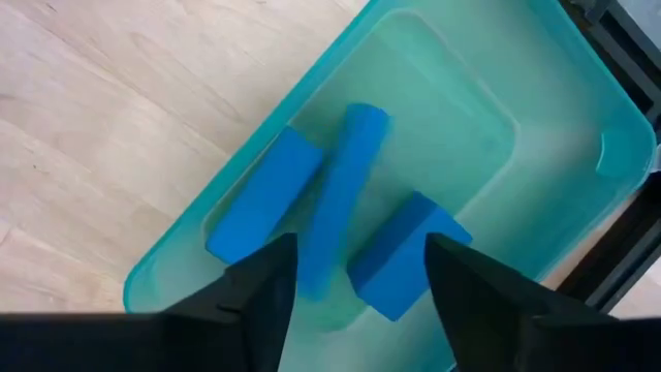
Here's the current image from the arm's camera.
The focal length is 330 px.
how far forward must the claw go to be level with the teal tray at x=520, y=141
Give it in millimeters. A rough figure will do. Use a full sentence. The approach depth from the fingertips to the teal tray is about 95 millimetres.
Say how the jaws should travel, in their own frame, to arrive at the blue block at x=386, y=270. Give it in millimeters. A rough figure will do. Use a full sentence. From the current fingertip position, the blue block at x=386, y=270 is reached by moving 17 millimetres to the right, 41 millimetres down and 45 millimetres forward.
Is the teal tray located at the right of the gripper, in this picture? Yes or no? Yes.
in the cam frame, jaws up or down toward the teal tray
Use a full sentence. Going by the hand-eye camera, the hand must shift toward the teal tray up.
